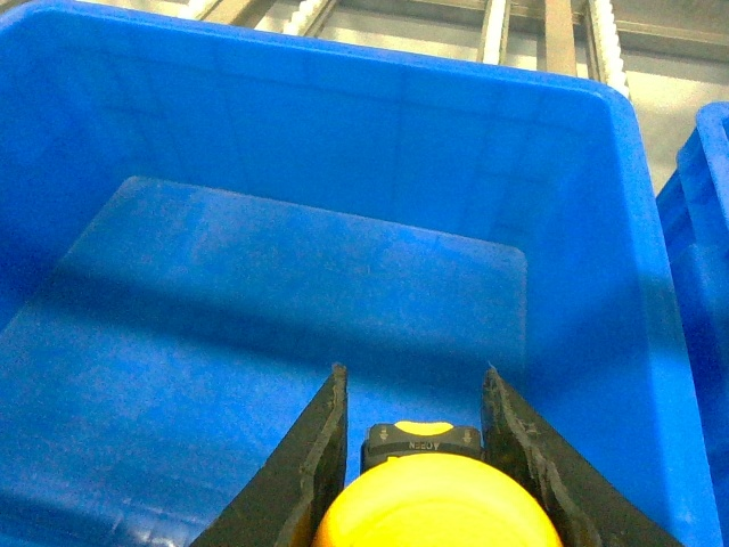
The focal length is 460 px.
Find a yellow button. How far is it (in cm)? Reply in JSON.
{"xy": [439, 515], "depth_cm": 6.4}
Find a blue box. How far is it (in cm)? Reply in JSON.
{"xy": [285, 295], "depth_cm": 39.0}
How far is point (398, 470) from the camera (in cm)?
7.1
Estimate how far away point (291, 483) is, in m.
0.066
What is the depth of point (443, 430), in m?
0.096
